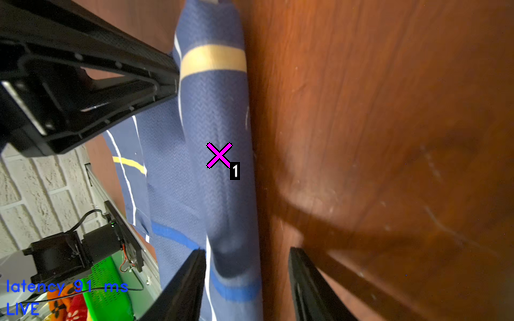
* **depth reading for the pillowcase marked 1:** 8.0 cm
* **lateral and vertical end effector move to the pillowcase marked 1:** left: 1.4 cm and up: 5.3 cm
